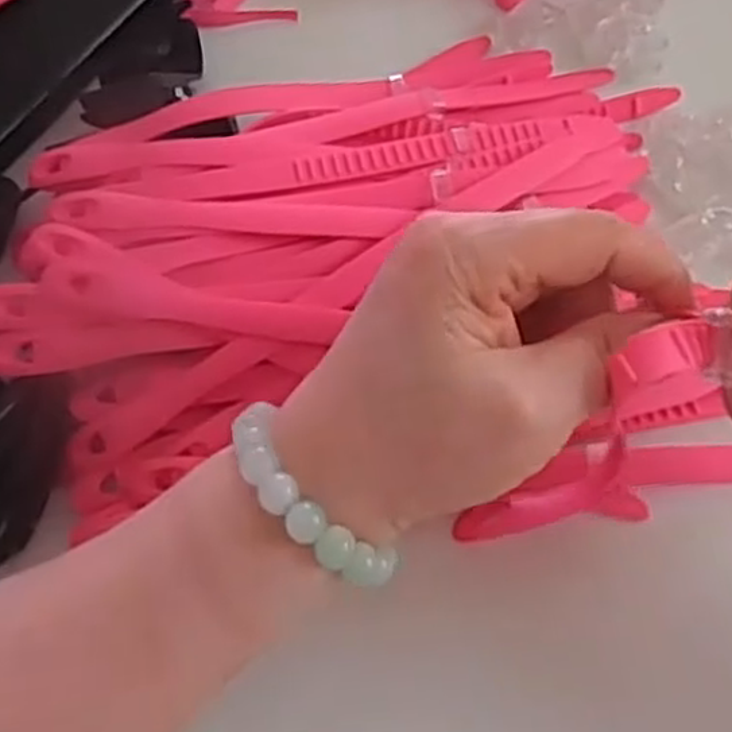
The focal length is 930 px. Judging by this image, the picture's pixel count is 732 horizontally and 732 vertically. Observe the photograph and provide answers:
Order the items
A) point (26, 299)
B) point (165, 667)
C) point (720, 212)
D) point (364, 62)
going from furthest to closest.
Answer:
1. point (364, 62)
2. point (720, 212)
3. point (26, 299)
4. point (165, 667)

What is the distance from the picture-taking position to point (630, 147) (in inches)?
14.87

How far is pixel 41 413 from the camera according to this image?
323 mm

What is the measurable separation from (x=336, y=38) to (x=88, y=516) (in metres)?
0.291

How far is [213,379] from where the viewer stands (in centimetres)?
33.0

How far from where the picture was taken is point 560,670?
1.089ft

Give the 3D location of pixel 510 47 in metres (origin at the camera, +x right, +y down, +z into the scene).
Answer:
(0.064, -0.141, 0.399)

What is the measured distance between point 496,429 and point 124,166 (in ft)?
0.630

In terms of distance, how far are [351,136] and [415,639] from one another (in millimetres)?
182

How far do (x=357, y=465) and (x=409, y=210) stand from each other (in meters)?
0.133

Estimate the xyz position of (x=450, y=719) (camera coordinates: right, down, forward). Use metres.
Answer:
(0.027, 0.110, 0.327)

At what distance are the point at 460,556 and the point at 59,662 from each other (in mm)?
139

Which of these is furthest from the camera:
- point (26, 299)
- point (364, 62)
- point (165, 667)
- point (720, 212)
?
point (364, 62)

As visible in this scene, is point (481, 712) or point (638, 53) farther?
point (638, 53)

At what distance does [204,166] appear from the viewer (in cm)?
34.1

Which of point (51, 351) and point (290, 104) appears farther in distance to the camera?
point (290, 104)

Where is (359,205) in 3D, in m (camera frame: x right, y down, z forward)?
(-0.003, -0.061, 0.345)

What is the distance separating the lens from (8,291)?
12.26 inches

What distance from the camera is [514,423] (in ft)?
0.740

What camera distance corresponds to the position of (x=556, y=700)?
33.1cm

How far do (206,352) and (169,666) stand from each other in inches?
4.62

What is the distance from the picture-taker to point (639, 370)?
22.6cm

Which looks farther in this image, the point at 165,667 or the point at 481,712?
the point at 481,712
